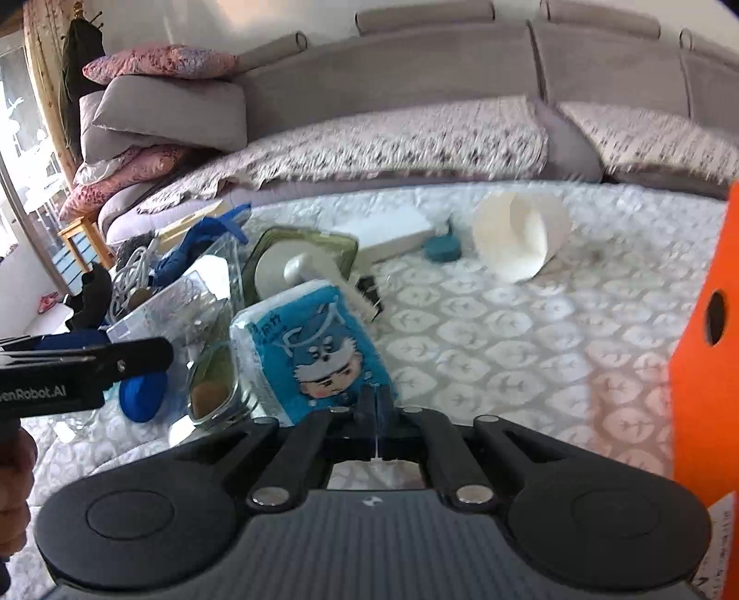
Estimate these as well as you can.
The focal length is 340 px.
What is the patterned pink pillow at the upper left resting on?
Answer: A grey cushion
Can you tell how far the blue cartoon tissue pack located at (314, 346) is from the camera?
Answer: roughly 13.2 cm
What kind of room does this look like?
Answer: A living room with a sofa
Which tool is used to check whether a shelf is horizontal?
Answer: A spirit level
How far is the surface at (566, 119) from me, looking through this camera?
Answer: roughly 69.1 cm
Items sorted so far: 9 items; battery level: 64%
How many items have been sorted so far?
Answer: So far, 9 items have been sorted.
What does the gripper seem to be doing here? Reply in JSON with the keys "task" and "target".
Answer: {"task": "reaching toward or picking up an item from a cluttered table", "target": "blue packet with a cartoon character"}
